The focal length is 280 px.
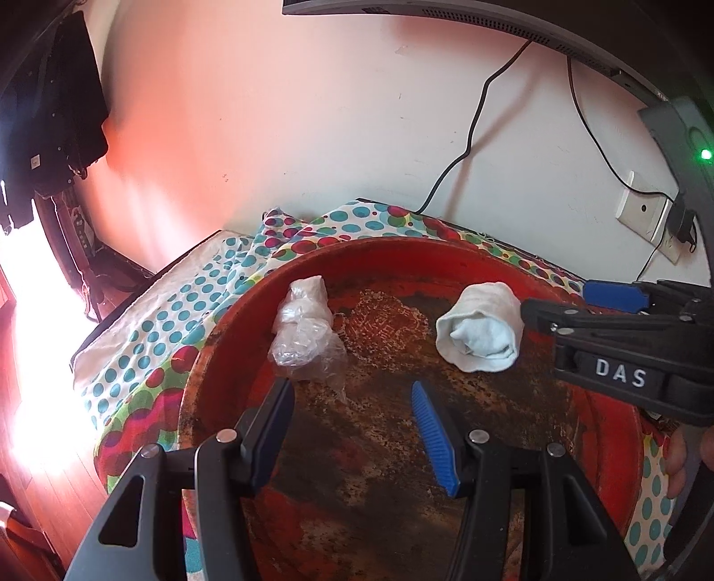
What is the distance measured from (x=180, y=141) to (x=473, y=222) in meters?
0.71

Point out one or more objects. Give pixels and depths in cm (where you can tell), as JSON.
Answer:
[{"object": "crumpled clear plastic bag", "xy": [303, 335]}, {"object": "tray", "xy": [401, 254], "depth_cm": 25.8}]

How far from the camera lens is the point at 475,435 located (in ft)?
0.24

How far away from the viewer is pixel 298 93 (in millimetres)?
352

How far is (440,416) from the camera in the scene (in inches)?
3.33

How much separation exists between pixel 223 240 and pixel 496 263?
548mm

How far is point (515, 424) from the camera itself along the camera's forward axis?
6.31 inches

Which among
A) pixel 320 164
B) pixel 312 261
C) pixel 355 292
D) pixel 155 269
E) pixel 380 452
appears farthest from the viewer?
pixel 155 269

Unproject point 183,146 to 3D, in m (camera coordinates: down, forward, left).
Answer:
(-0.412, 0.511, 0.431)

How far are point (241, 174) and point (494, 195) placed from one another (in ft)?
1.61

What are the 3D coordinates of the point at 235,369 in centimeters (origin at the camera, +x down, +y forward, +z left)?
(3.9, 15.9, 7.4)

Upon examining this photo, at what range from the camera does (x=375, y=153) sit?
37.9cm

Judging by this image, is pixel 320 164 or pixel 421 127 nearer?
pixel 421 127

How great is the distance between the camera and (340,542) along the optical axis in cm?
10.5

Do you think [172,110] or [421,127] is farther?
[172,110]

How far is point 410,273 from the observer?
10.57 inches

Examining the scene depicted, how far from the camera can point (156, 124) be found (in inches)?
19.45

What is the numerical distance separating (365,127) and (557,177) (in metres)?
0.30
